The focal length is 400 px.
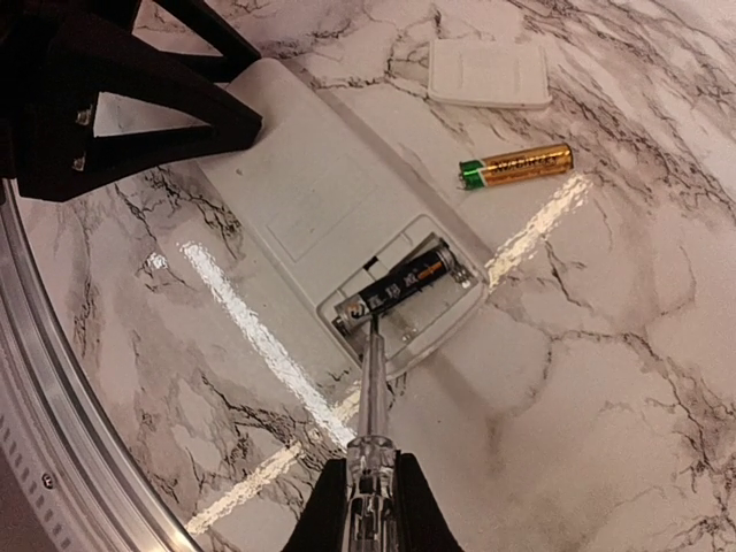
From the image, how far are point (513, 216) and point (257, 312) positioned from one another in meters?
0.104

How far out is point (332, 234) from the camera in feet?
0.426

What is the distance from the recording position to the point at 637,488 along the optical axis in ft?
0.366

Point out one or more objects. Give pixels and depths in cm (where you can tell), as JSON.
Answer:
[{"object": "loose back panel", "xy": [489, 71], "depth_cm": 14.2}, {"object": "thin clear stick", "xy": [370, 403]}, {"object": "gold battery", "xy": [518, 167], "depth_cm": 12.8}, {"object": "dark battery", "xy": [397, 282], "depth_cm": 12.3}, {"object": "remote", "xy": [335, 196], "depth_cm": 13.2}]

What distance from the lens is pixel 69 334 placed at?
175mm

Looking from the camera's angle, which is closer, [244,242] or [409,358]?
[409,358]

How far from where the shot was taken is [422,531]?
6.1 cm

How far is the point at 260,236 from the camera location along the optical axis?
137 millimetres

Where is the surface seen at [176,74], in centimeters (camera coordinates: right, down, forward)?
(-5.3, -5.8, 9.8)

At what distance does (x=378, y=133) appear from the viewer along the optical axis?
150 mm

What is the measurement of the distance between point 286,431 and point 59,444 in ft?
0.508

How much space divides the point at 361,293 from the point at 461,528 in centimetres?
9.8

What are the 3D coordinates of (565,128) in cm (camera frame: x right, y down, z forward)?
(8.1, -5.7, 13.4)

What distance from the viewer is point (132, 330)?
0.541 ft

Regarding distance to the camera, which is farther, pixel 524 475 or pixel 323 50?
pixel 323 50

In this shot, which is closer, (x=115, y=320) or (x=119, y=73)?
(x=119, y=73)

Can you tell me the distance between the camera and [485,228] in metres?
0.137

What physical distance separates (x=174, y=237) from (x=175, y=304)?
0.030m
